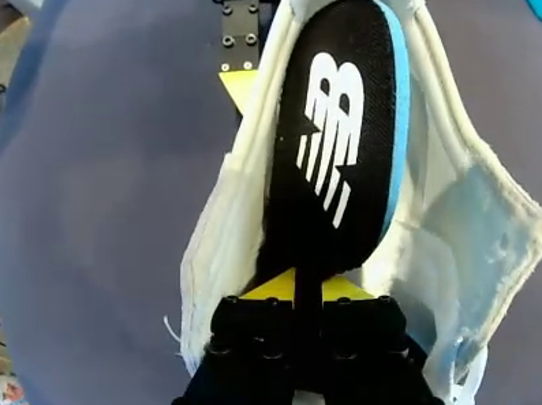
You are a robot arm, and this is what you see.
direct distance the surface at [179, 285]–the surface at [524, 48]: 36.3 cm
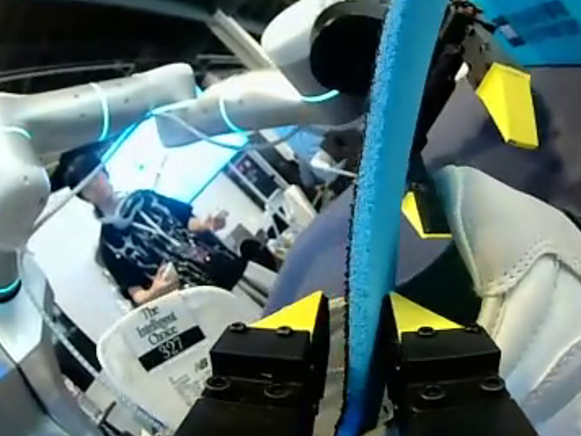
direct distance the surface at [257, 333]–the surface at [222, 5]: 716.2 cm
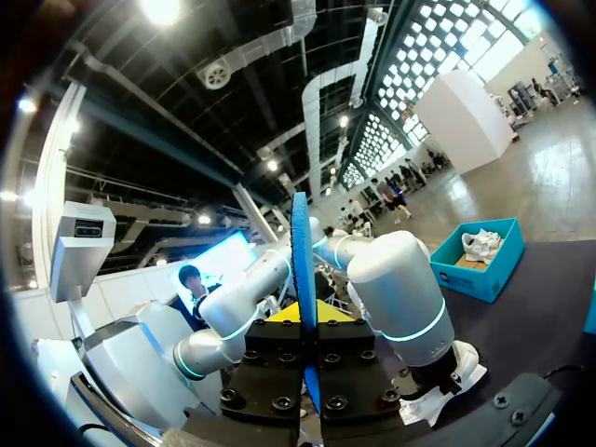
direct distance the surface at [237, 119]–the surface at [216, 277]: 424.5 cm
